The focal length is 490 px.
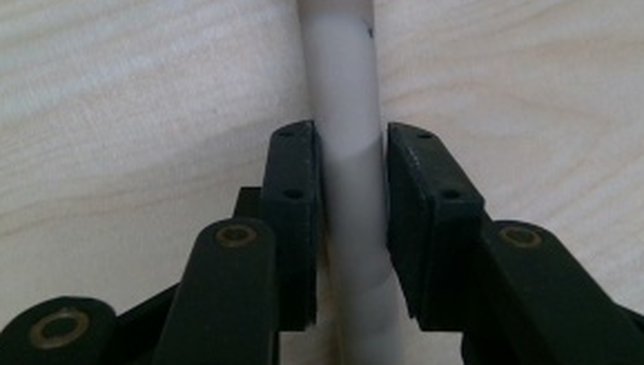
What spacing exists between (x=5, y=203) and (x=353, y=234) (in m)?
0.083

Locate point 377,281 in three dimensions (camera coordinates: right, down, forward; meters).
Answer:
(0.011, 0.020, 0.097)

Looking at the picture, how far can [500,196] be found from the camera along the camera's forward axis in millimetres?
118

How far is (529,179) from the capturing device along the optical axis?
0.119m

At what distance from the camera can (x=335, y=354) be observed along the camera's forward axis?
103 millimetres

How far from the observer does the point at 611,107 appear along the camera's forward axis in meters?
0.121

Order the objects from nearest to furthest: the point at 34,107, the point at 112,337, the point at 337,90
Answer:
1. the point at 112,337
2. the point at 337,90
3. the point at 34,107

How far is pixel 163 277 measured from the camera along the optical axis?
0.375 feet

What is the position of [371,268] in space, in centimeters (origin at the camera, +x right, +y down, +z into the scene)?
(1.0, 1.7, 9.7)

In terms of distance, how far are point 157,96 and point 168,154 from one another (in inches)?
0.57

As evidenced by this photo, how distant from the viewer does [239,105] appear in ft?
0.385

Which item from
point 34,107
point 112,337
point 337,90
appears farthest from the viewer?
point 34,107

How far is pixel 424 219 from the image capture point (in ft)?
0.258

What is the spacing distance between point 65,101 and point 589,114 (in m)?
0.129

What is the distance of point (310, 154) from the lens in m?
0.090

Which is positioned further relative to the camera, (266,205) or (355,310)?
(355,310)

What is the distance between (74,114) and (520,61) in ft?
0.363

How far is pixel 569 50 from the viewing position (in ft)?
0.397

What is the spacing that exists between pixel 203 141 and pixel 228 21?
0.031m

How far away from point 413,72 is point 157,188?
6.8cm

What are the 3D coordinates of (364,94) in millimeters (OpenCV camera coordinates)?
(8, -18, 96)

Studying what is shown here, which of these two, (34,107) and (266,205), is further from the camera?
(34,107)

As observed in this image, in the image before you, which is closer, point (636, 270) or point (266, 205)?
point (266, 205)
